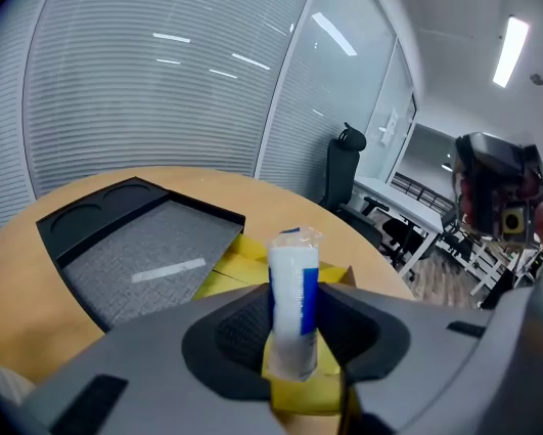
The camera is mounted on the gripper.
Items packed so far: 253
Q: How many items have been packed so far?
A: 253 items
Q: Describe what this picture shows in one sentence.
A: A gripper holds a white and blue packet above a yellow box on a round wooden-topped table, with a black tray beside it and an office with glass partitions behind.
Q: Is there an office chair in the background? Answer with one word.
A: Yes
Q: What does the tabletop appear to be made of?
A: Light wood or wood laminate
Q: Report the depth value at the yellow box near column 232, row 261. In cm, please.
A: About 24.6 centimetres from the camera.
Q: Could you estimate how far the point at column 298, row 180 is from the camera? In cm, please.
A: 107.5 centimetres or so.
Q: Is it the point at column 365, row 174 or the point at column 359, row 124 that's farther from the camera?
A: That's the point at column 365, row 174.
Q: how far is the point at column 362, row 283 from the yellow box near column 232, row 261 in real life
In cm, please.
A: About 24.7 centimetres, straight-line.
